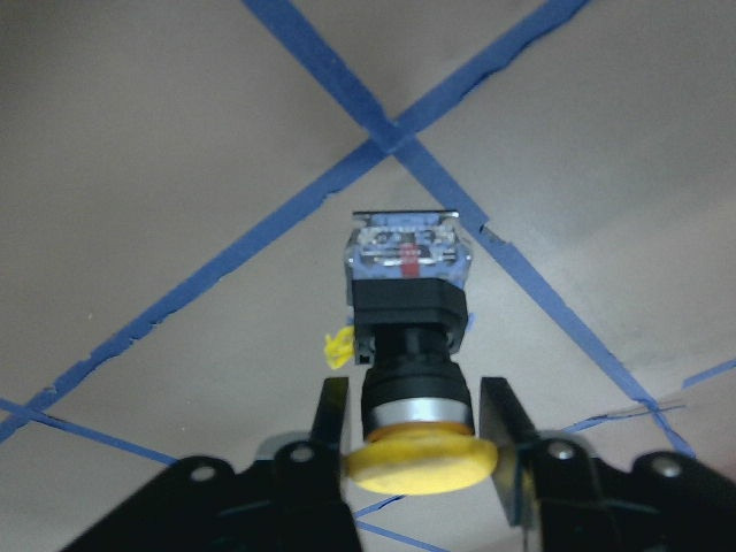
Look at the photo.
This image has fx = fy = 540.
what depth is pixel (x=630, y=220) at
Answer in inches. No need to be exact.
approximately 8 in
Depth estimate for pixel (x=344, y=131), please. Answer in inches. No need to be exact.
approximately 7 in
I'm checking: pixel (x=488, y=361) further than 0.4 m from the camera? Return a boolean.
false
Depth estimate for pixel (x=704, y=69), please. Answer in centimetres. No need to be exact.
approximately 16 cm
